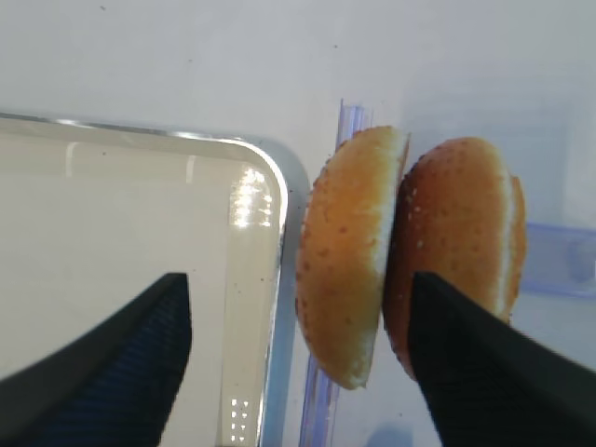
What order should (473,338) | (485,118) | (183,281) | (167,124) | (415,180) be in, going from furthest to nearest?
(167,124)
(485,118)
(415,180)
(183,281)
(473,338)

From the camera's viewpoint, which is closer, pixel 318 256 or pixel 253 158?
pixel 318 256

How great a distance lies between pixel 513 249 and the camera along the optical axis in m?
0.132

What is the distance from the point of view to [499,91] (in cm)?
21.8

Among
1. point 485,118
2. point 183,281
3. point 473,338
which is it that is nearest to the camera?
point 473,338

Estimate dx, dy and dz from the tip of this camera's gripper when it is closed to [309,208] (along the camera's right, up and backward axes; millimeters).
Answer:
(3, 25, -19)

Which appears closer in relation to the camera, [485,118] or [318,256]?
[318,256]

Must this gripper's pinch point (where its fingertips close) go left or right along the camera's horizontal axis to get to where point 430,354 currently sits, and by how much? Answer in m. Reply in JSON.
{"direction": "right", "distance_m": 0.031}

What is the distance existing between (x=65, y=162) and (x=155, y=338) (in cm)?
19.1

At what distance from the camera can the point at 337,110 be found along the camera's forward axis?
0.231 meters

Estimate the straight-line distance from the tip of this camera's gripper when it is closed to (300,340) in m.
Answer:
0.129

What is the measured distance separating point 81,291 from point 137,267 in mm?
37

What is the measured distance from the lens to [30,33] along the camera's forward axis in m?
0.249

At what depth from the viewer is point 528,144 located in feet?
0.714

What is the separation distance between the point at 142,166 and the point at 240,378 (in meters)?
0.127

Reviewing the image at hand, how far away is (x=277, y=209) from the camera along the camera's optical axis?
23.6 cm

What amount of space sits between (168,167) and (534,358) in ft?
0.673

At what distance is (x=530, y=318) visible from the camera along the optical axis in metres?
0.225

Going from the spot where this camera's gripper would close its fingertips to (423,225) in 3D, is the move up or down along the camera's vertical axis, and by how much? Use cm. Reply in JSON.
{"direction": "up", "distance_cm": 2.0}

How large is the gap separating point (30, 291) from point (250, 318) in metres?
0.129

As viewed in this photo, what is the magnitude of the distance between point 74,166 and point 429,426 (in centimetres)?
23.4

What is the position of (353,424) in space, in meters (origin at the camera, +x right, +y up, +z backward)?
(0.028, -0.114, -0.243)

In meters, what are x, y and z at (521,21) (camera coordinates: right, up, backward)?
(0.103, 0.087, -0.214)

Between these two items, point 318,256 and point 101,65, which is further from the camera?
point 101,65

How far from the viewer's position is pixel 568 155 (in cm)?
21.5

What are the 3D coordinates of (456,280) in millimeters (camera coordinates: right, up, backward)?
(46, -21, -135)

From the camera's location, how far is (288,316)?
0.795ft
